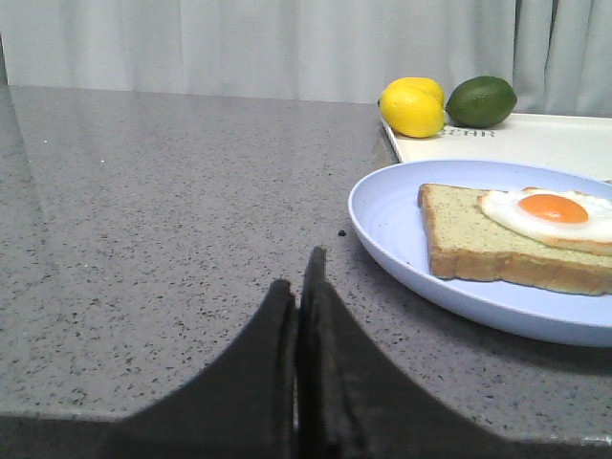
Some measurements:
Measure how far the spot at pixel x=598, y=370 and the spot at pixel x=120, y=213 are from each other.
a: 5.2 cm
b: 9.5 cm
c: 31.7 cm
d: 17.4 cm
Answer: c
distance the spot at pixel x=67, y=183 and the spot at pixel x=107, y=341
a: 23.0 cm
b: 6.3 cm
c: 12.0 cm
Answer: a
How do the spot at pixel x=289, y=260 and the spot at pixel x=491, y=89 compare, which is closer to the camera?
a: the spot at pixel x=491, y=89
b: the spot at pixel x=289, y=260
Answer: b
